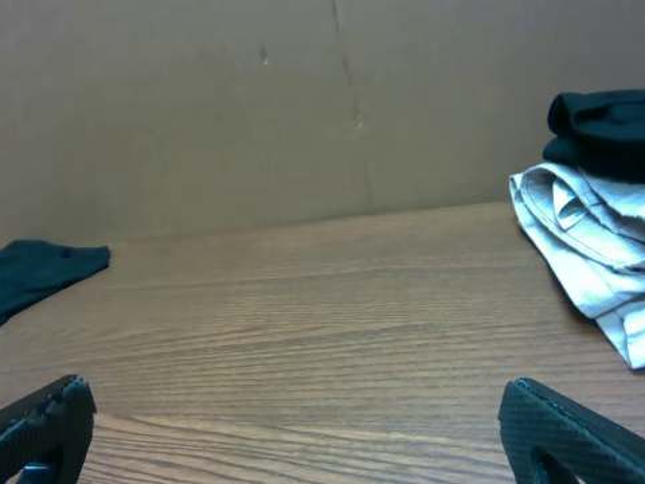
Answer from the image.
Depth estimate for pixel (45, 58), please. (in millimeters) Just the number.
602
From where this photo was taken, how far away is pixel (383, 136), in millimeters? Just the number.
579
Give the depth of pixel (137, 198) relative to the camera. (in millimeters) Just the number.
700
What is the depth value of pixel (6, 54), in millimeters? Just the number.
609
From the camera's point of view, is pixel (133, 249) more than 300 millimeters away? True or false?
true
